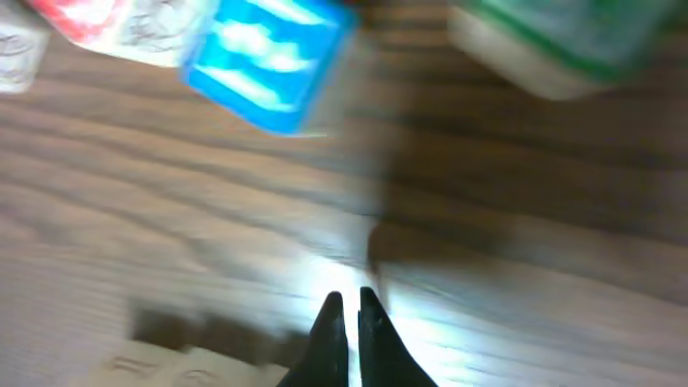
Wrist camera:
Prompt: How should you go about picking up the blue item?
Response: Line up the gripper around the blue item without bumping the red-and-white item beside it, then close gently.

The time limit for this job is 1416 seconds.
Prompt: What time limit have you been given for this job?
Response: The time limit is 1416 seconds.

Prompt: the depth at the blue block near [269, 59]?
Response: About 0.077 m

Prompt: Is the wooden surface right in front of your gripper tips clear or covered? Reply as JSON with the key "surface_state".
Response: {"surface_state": "clear"}

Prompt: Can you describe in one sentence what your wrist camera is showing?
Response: A blurry close view of a wood-grain surface with a bright blue item and a red-and-white item at the top left, a green-and-white item at the top right, pale objects at the bottom left, and dark gripper tips at the bottom edge.

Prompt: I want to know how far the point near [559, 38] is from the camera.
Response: About 0.062 m

